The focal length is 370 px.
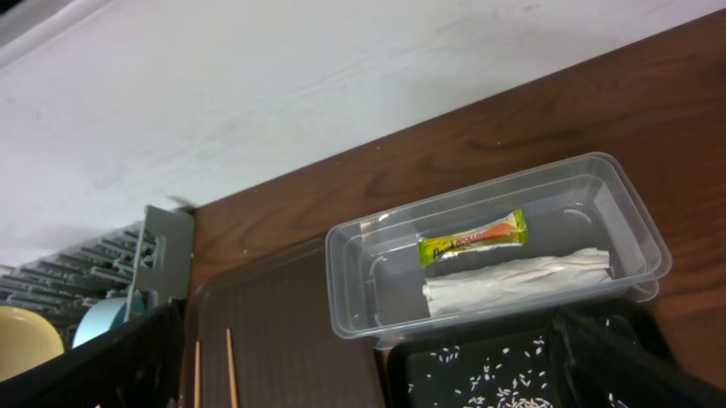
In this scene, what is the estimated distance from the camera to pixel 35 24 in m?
0.40

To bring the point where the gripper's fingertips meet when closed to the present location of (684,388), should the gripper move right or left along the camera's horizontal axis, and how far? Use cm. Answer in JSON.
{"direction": "right", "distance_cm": 5.3}

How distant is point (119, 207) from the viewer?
679 mm

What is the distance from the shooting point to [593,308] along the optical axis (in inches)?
15.42

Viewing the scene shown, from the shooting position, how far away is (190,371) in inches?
22.05

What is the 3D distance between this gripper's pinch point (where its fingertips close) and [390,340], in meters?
0.39

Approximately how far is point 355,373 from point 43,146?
0.55 metres

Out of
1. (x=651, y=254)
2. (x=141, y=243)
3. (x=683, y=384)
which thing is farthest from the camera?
(x=141, y=243)

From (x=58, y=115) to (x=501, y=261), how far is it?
0.61m

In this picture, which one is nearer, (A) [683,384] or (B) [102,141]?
(A) [683,384]

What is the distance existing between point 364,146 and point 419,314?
290 millimetres

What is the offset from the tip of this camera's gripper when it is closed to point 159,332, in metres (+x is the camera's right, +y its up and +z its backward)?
(-0.048, 0.004, 0.007)

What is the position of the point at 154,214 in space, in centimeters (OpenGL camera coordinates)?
(-34.7, -2.1, -62.1)

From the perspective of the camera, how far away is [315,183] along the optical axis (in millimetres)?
626

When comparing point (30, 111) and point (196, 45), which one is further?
point (30, 111)

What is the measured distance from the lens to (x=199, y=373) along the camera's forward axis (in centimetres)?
55.3

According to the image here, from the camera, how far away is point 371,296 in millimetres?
492

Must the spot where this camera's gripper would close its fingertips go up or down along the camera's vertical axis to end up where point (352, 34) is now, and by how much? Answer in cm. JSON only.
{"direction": "up", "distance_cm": 23.9}

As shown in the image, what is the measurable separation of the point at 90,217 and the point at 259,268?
0.37 meters

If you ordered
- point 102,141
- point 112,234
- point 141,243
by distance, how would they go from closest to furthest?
point 102,141
point 141,243
point 112,234

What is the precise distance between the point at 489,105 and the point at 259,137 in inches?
14.06

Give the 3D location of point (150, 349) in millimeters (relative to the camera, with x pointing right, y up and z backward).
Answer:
(-48, -34, -84)

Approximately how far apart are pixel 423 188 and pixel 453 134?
0.10 m

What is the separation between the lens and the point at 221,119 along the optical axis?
20.94 inches

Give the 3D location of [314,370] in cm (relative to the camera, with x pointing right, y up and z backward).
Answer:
(-6.0, -22.3, -48.8)

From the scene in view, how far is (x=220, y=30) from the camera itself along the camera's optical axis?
42.1cm
